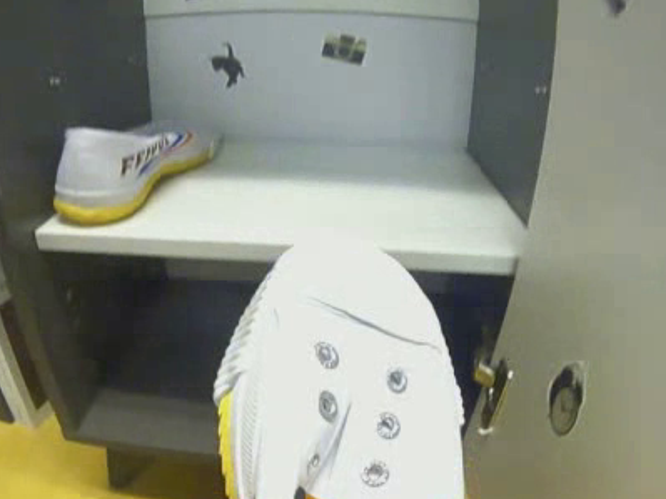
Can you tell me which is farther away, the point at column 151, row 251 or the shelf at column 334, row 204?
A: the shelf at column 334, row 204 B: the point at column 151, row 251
A

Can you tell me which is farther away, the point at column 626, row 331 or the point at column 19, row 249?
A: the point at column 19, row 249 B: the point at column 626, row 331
A

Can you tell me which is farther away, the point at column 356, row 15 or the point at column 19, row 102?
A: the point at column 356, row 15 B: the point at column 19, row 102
A

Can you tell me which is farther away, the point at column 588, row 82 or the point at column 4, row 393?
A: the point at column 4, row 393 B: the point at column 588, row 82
A

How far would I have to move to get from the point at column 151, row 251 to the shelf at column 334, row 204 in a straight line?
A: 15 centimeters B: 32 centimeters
A

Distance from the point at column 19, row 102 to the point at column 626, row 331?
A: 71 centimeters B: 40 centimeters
B

